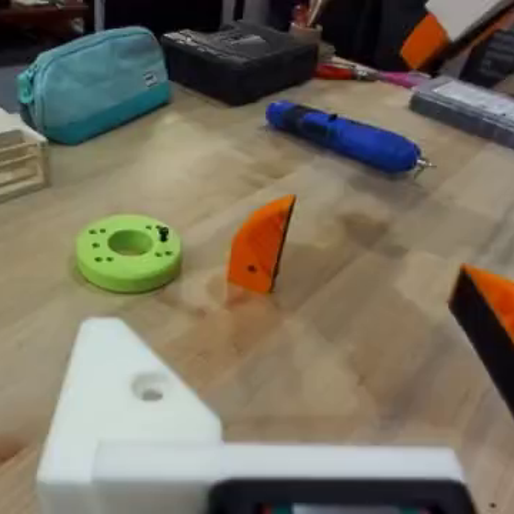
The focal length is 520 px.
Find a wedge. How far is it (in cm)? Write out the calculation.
Pixel: (261, 244)
Opposite edges: (235, 234), (282, 246)
Span in pixels = √((282 - 235)² + (246 - 234)²) = 49 px
Actual span ≈ 3.9 cm
Depth = focal length × actual span / span in pixels = 520 × 3.9 / 49 = 41.4 cm
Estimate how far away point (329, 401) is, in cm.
35.8
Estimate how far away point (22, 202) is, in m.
0.502
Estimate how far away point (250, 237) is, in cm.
41.0
